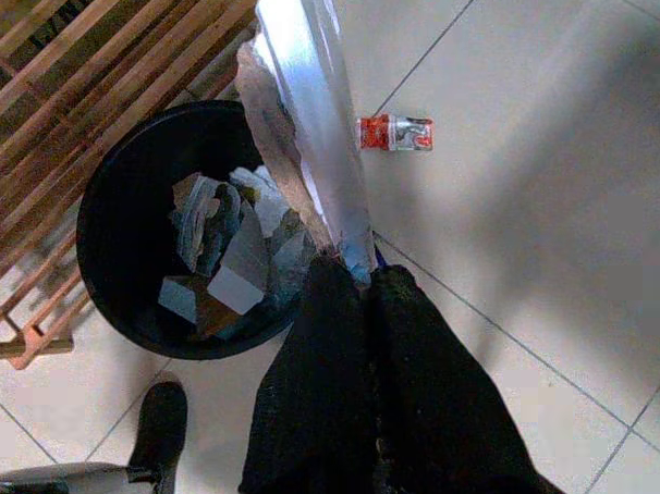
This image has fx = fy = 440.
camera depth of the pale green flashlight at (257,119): can't see any pale green flashlight
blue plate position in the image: no blue plate in this image
farther target (point (136,165), point (581,10)): point (581,10)
the silver wrapper at (313,118) observed depth: 8.8 cm
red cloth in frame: NO
